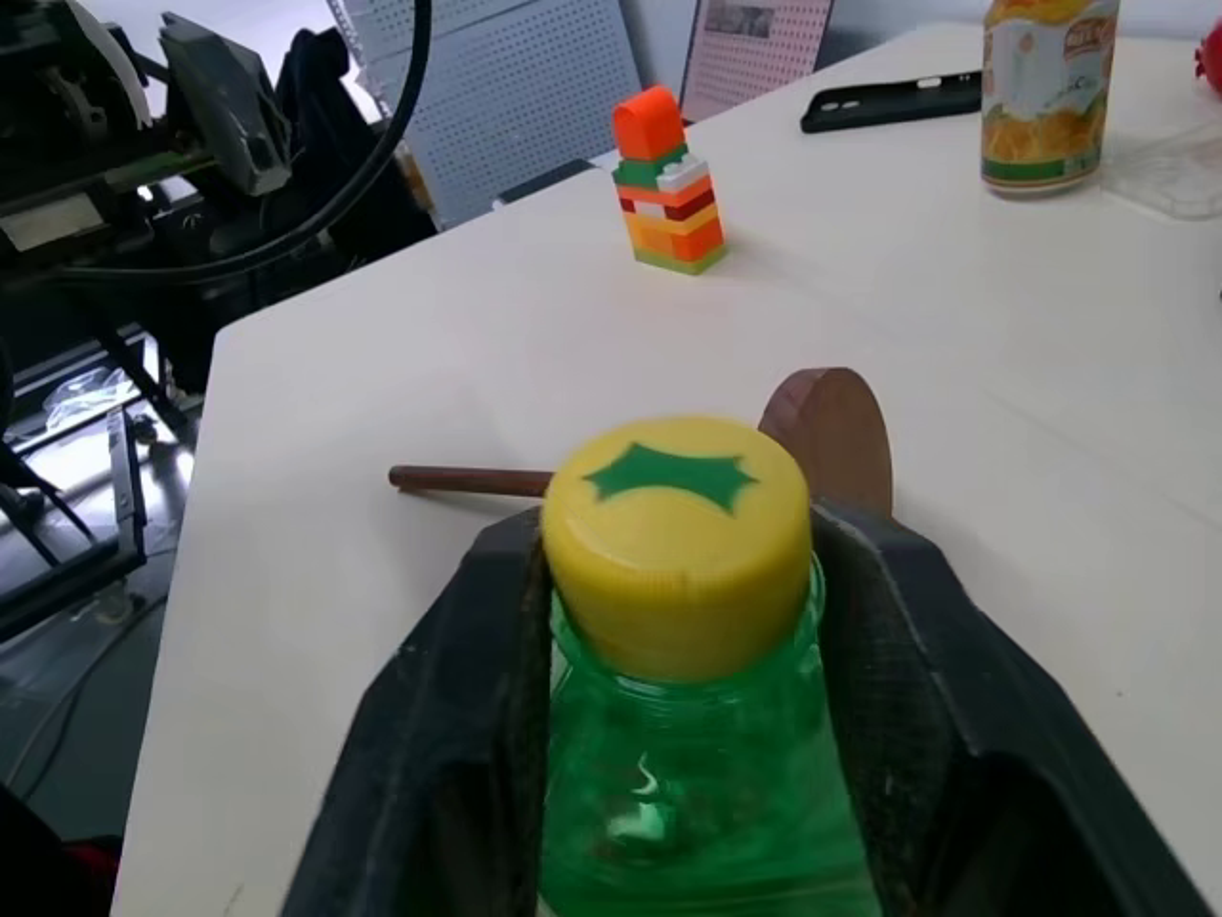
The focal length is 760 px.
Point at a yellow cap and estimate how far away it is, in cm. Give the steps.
Position in the image: (676, 520)
Opposite edges: (545, 549), (810, 549)
Size in pixels = 810 - 545 = 265 px
True size ~ 2.7 cm
Depth = focal length * true size / size in pixels = 760 * 2.7 / 265 = 7.7 cm
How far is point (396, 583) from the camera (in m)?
0.34
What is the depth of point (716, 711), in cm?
8.2
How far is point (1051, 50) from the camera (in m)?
0.39
